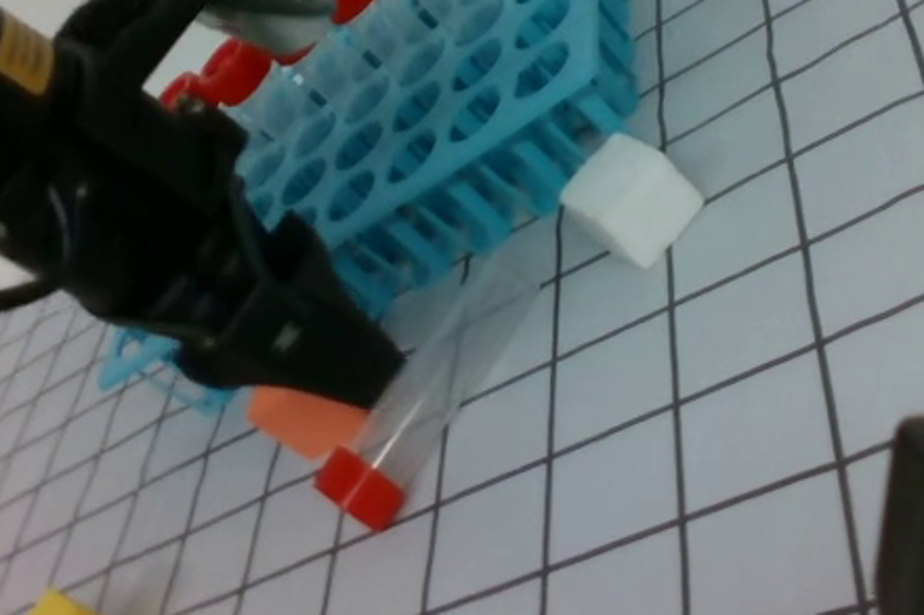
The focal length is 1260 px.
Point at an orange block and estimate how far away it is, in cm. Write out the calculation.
Pixel: (309, 422)
Edge pixels: (249, 410), (352, 438)
Size in the image = √((352 − 249)² + (438 − 410)²) = 107 px
Actual size ≈ 3.9 cm
Distance from the camera = focal length × actual size / size in the image = 1260 × 3.9 / 107 = 45.9 cm
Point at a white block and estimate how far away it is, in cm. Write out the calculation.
Pixel: (631, 198)
Edge pixels: (588, 160), (676, 238)
Size in the image = √((676 − 588)² + (238 − 160)²) = 118 px
Actual size ≈ 3.9 cm
Distance from the camera = focal length × actual size / size in the image = 1260 × 3.9 / 118 = 41.6 cm
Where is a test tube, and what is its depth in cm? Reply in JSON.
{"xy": [370, 475], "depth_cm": 41.8}
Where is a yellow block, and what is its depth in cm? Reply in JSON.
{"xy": [66, 613], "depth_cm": 46.1}
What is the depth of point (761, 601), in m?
0.311
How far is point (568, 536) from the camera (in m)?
0.366
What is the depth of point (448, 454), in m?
0.425
